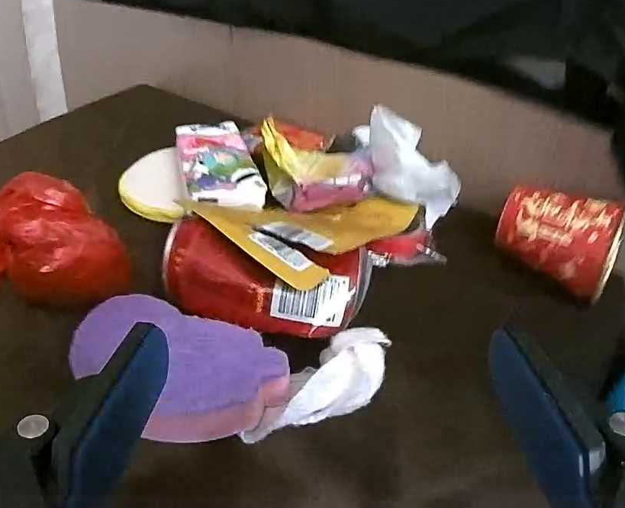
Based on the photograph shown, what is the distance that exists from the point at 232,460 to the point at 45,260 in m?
0.139

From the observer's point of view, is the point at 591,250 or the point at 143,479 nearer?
the point at 143,479

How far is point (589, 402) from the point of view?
0.077 meters

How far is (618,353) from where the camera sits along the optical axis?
256mm

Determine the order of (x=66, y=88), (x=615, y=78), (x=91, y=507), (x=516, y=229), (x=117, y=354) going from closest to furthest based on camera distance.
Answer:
(x=91, y=507), (x=117, y=354), (x=615, y=78), (x=516, y=229), (x=66, y=88)

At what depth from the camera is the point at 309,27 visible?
37.3 centimetres

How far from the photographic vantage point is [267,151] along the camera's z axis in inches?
13.99

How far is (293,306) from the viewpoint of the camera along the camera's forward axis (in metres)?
0.229

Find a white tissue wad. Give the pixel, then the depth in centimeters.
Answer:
[339,378], 21.2 centimeters

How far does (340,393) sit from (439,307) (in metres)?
0.103

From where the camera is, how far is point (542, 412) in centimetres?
8.1

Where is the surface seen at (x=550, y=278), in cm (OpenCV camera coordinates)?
(17.1, 2.1, 30.8)

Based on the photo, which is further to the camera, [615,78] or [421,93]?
[421,93]

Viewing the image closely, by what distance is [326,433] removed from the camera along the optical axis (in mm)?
217

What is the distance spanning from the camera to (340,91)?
1.310 feet

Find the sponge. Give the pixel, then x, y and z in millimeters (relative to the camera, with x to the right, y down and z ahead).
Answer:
[187,378], at (-56, 57, 201)

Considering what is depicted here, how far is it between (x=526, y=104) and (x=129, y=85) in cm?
53.7

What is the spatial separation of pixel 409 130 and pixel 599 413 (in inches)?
10.26

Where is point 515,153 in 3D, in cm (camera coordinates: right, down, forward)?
(15.4, -7.3, 32.7)
